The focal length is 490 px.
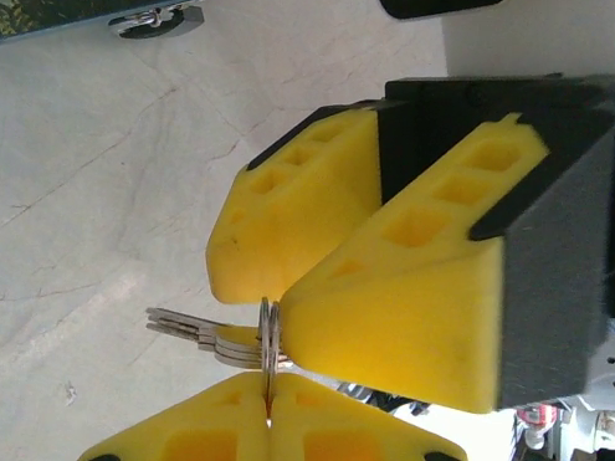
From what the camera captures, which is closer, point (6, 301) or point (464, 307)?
point (464, 307)

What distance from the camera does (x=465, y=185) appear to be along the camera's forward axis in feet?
0.314

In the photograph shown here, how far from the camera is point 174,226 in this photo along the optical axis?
0.862 feet

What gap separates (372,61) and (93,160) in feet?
0.876

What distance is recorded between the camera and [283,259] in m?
0.123

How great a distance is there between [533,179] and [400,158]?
59mm

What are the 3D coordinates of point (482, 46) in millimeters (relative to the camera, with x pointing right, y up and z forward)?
(49, 52, 141)

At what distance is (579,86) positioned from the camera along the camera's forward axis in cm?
10.7

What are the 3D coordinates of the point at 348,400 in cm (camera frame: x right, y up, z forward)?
(0.6, -2.7, 7.9)

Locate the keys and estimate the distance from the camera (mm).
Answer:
[201, 333], 104 mm

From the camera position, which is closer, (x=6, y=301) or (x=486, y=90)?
(x=486, y=90)

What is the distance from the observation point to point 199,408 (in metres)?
0.075

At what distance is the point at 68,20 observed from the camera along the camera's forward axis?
128 mm

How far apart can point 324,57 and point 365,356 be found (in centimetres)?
30.7

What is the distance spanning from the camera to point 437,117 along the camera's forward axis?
14.2cm

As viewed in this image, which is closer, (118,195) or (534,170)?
(534,170)

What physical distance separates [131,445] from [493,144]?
0.086 meters

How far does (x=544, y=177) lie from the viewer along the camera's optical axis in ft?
0.285
